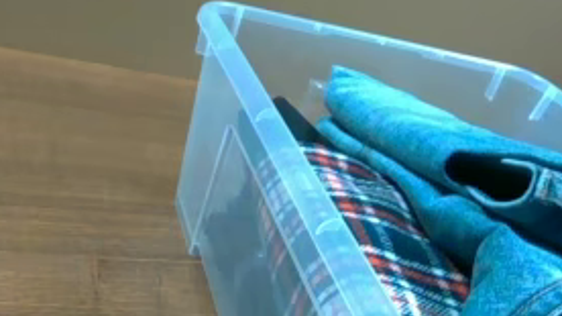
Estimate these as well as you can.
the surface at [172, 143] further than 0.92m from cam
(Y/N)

N

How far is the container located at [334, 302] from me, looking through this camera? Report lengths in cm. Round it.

I'd say 22cm.

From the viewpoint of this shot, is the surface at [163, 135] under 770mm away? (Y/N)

Y

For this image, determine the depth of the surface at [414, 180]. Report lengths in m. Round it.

It's about 0.32m away.

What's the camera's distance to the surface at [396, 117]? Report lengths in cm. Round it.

36cm.

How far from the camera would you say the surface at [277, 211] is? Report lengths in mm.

Somewhere near 270mm.

